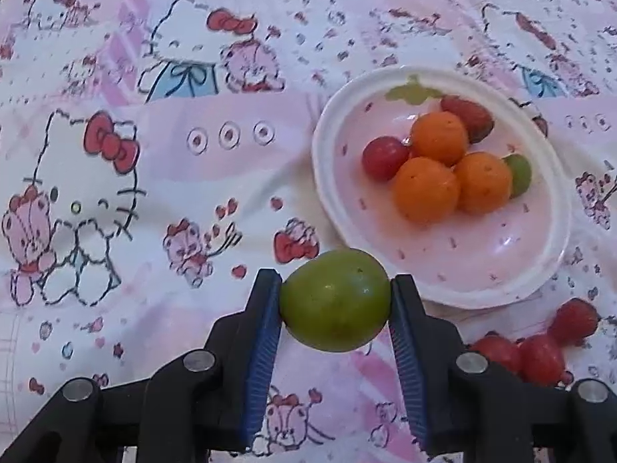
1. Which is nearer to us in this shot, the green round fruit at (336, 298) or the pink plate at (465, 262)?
The green round fruit.
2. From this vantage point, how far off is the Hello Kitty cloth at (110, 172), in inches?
9.0 in.
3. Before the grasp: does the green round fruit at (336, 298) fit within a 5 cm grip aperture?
Yes.
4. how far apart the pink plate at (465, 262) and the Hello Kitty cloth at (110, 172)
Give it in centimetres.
23.7 cm.
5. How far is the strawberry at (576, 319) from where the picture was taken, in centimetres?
22.3 cm.
